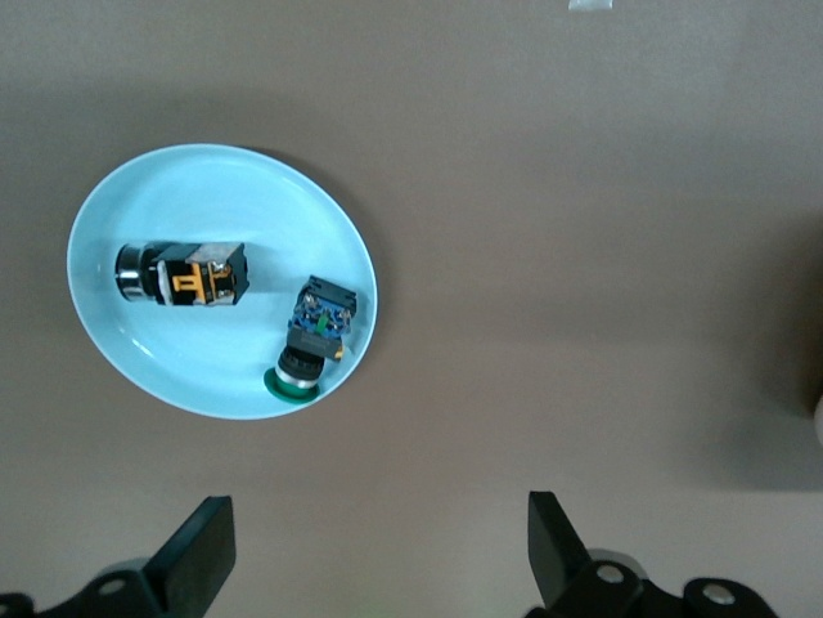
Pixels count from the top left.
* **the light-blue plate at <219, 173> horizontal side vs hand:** left
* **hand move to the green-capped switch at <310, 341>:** 5.6 centimeters left, 3.2 centimeters up, 15.1 centimeters forward
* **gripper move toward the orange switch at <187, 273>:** 12.0 centimeters left, 7.5 centimeters up, 12.5 centimeters forward
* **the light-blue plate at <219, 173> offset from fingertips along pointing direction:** 13.9 centimeters
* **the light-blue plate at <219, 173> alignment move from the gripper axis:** 10.5 centimeters left, 13.4 centimeters up
